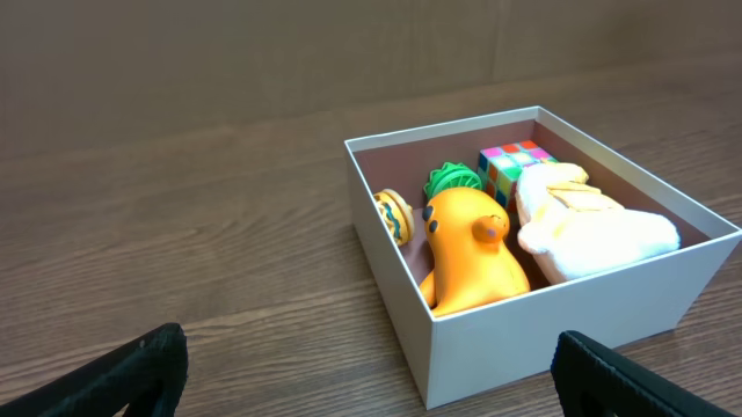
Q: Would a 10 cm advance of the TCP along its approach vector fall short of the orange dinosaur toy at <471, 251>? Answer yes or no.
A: Yes.
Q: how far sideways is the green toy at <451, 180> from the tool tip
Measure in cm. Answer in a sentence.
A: I'd say 7.2 cm to the right.
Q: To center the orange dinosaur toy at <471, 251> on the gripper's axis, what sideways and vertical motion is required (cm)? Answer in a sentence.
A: Move the gripper 6.6 cm to the right and 6.2 cm down.
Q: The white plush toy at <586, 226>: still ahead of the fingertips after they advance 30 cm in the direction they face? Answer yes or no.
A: No.
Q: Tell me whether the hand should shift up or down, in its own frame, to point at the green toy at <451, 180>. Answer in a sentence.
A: To aim directly at the green toy at <451, 180>, the end effector must shift, in its own frame, down.
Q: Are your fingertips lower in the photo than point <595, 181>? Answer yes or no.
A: Yes.
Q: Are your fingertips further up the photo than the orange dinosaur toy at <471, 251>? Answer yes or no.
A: No.
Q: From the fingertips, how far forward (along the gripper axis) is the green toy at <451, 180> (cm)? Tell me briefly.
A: 24.6 cm ahead.
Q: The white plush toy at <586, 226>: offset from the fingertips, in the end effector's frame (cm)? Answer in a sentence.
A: Measured from the fingertips in gripper coordinates, the white plush toy at <586, 226> lies 14.0 cm to the right, 4.5 cm down and 14.4 cm forward.
